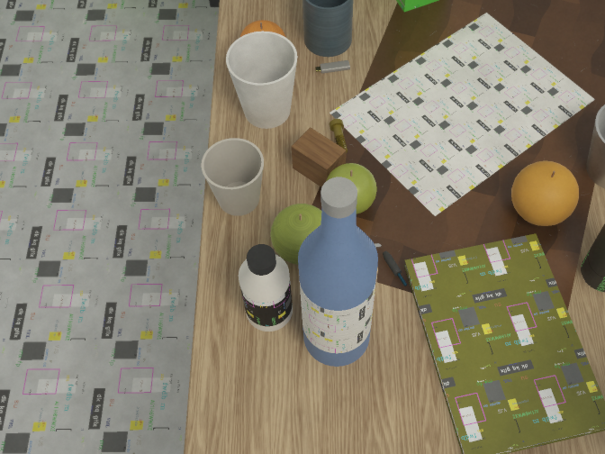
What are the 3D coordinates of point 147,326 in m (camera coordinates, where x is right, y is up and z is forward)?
(-0.348, -0.223, 1.808)

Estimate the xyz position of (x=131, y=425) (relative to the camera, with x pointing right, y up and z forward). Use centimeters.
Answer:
(-35.8, -41.7, 169.4)

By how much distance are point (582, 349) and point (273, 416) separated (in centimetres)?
35.3

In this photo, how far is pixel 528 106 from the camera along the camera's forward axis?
1.08 m

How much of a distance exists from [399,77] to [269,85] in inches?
8.71

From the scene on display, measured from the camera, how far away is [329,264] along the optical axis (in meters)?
0.72

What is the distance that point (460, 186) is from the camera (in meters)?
1.01

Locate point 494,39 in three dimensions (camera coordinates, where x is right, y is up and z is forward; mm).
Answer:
(276, 270, 1139)

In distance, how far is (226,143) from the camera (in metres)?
0.97

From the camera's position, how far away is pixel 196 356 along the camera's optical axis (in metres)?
0.91

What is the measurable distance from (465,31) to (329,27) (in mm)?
210

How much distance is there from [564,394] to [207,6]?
1.75 metres

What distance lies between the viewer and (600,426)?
0.84 metres

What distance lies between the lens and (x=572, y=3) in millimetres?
1172

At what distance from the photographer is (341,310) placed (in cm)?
76.8

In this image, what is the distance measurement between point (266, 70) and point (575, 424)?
1.913ft

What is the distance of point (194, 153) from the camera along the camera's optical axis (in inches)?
80.57

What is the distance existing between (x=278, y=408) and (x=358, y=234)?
26.0cm

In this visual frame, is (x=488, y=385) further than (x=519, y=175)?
No
